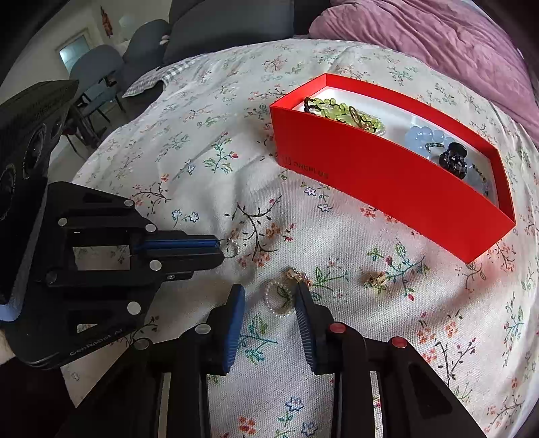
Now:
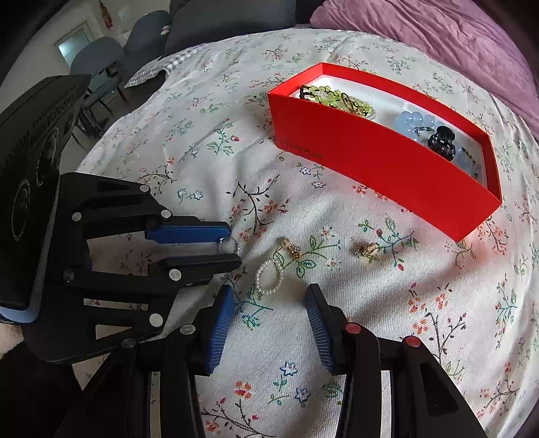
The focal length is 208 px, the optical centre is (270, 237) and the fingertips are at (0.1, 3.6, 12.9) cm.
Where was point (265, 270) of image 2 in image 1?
[268, 302]
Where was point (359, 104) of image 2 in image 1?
[367, 119]
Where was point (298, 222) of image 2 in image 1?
[304, 252]
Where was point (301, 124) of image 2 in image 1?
[307, 140]
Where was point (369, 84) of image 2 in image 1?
[375, 97]
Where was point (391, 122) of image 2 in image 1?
[401, 138]
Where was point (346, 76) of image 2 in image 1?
[351, 88]
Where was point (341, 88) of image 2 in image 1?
[347, 100]
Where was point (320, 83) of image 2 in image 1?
[325, 96]
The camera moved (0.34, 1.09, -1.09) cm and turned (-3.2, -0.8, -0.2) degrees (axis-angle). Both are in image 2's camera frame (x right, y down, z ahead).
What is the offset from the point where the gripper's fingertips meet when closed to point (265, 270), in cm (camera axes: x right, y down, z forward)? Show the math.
In image 1: (268, 302)
Lens distortion: too large to triangulate
Estimated depth ≈ 12.8 cm
Right of the camera = (x − centre x) × depth / focal length = (265 − 270) × 12.8 / 208 = -0.3 cm
Down from the camera = (y − centre y) × depth / focal length = (270 − 237) × 12.8 / 208 = 2.0 cm
Offset = (right, down, depth) − fingertips = (-0.3, 2.0, 12.8) − (0.1, 3.6, 12.9) = (-0.4, -1.6, -0.1) cm
Between the fingers? maybe
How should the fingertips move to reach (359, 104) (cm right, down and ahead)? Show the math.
In image 1: (367, 119)
Lens distortion: large, but it has little effect on this depth
Corrected for the turn = (367, 119) rotated by (3.2, 0.8, 0.2) degrees = (374, 103)
Shift in x = 374 − 359 = 15 px
Pixels from centre = 374 − 270 = 104 px
Depth = (focal length × move right − pixels from centre × move ahead) / shift = (208 × 0.34 − 104 × (-1.09)) / 15 = (70.72 − (-113.36)) / 15 = 184.08 / 15 = 12.3 cm
Right of the camera ≈ 6.7 cm
Down from the camera ≈ -10.0 cm
Offset = (right, down, depth) − fingertips = (6.7, -10.0, 12.3) − (0.1, 3.6, 12.9) = (6.6, -13.6, -0.6) cm
Between the fingers? no
